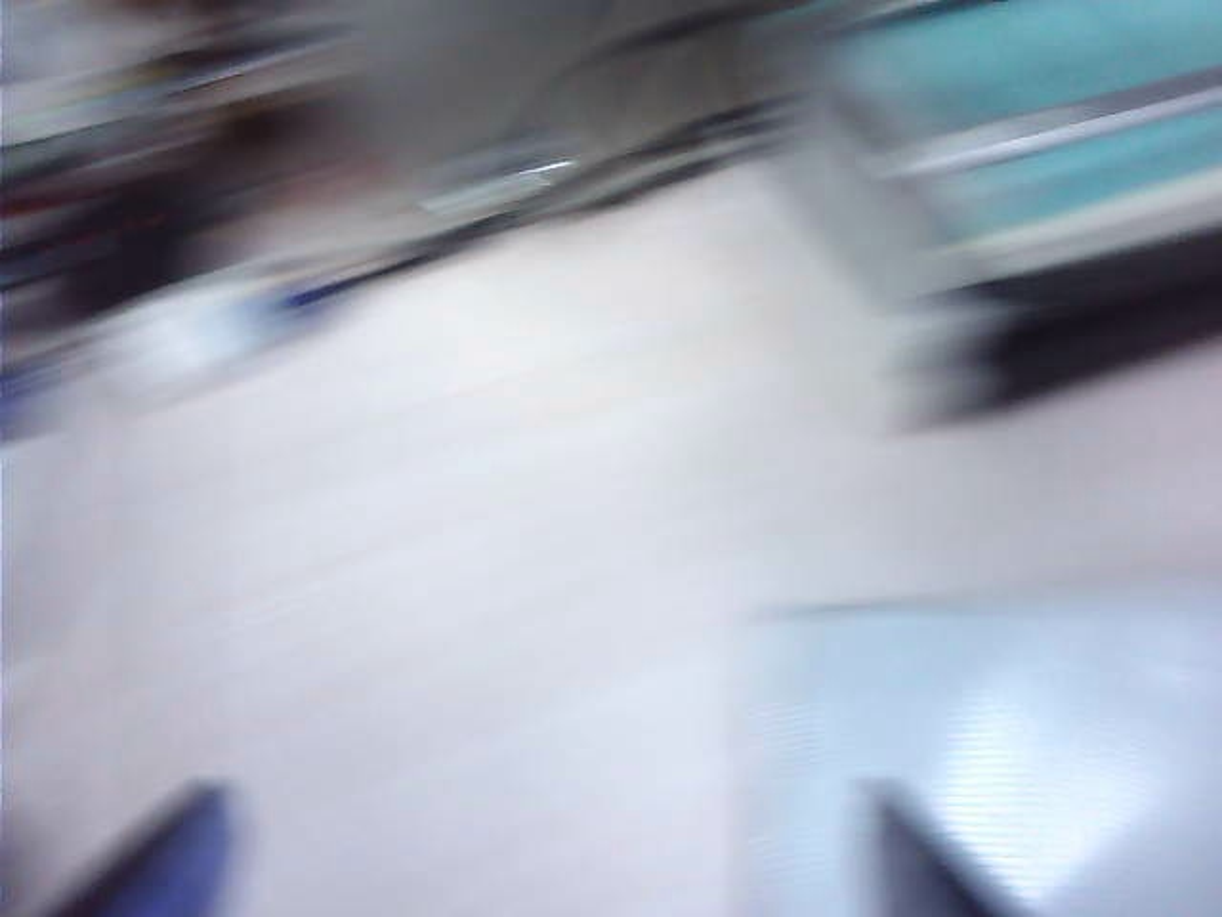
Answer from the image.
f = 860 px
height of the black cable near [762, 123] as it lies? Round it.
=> 4 centimeters
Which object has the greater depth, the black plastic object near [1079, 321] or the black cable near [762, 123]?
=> the black cable
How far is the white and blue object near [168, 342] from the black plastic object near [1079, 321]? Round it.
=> 42 centimeters
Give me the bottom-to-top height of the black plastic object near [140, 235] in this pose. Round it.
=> 4 centimeters
